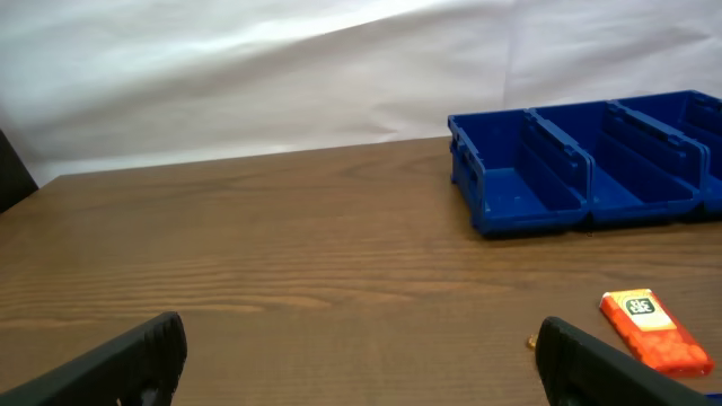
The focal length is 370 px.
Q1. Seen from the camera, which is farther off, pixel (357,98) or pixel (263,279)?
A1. Pixel (357,98).

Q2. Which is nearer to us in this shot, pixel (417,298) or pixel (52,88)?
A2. Pixel (417,298).

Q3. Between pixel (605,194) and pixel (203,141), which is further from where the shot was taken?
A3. Pixel (203,141).

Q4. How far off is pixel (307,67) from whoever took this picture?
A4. 0.565 m.

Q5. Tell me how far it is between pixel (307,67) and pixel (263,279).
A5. 0.350 m.

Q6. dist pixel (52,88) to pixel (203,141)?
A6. 0.256 m.

